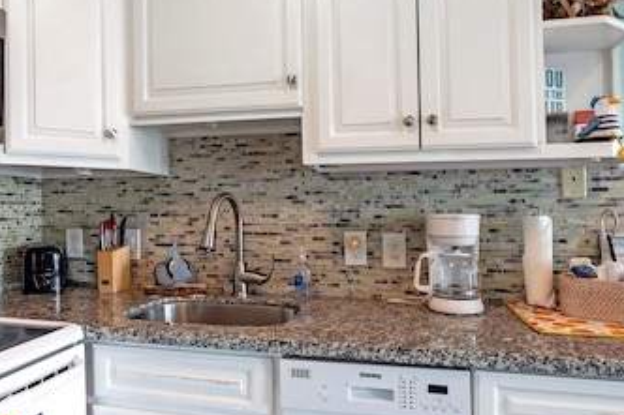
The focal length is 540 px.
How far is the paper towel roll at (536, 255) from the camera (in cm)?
162.1
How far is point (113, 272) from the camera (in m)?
2.00
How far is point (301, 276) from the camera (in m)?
1.91
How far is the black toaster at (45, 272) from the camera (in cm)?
199.8
